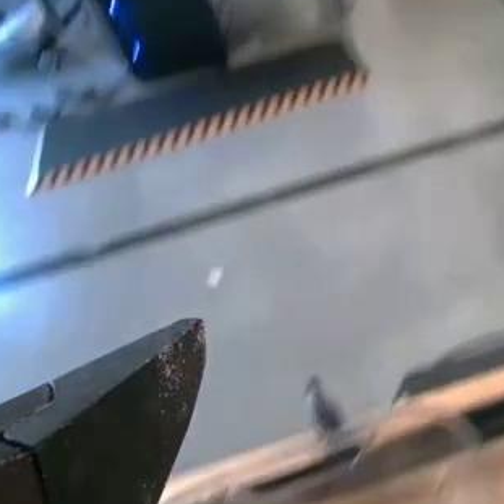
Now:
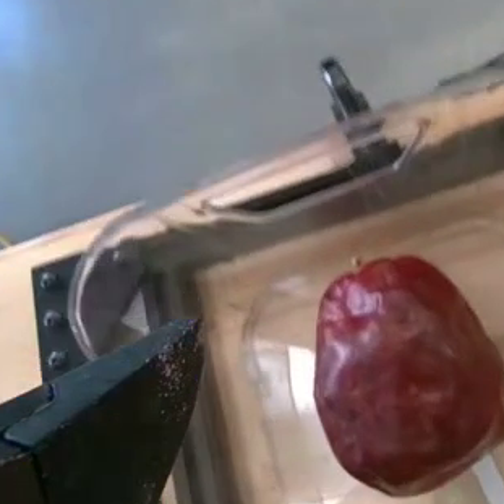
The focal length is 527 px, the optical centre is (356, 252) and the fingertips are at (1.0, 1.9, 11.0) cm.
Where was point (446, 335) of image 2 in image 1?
out of view
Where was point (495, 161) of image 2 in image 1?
[414, 460]
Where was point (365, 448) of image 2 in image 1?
out of view
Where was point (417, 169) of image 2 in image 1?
[368, 464]
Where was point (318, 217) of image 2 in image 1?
[299, 501]
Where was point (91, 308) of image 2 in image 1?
out of view
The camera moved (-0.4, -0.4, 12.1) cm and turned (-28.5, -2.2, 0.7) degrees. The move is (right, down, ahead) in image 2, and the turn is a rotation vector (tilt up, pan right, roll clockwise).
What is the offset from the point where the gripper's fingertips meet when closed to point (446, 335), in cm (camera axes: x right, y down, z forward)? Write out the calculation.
In image 1: out of view, so can't triangulate
Estimated depth ≈ 18.3 cm
Right of the camera = (x - centre x) × depth / focal length = (446 - 356) × 18.3 / 527 = 3.1 cm
Down from the camera = (y - centre y) × depth / focal length = (335 - 252) × 18.3 / 527 = 2.9 cm
Offset = (right, down, depth) - fingertips = (3.1, 2.9, 18.3) - (1.0, 1.9, 11.0) = (2.1, 1.0, 7.3) cm
If I closed now, would that point be between the fingertips? no
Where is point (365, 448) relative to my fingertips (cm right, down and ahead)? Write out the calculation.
In image 1: out of view, so can't triangulate
Estimated depth ≈ 17.7 cm
Right of the camera = (x - centre x) × depth / focal length = (365 - 356) × 17.7 / 527 = 0.3 cm
Down from the camera = (y - centre y) × depth / focal length = (448 - 252) × 17.7 / 527 = 6.6 cm
Offset = (right, down, depth) - fingertips = (0.3, 6.6, 17.7) - (1.0, 1.9, 11.0) = (-0.7, 4.7, 6.7) cm
If I closed now, would that point be between the fingertips? no
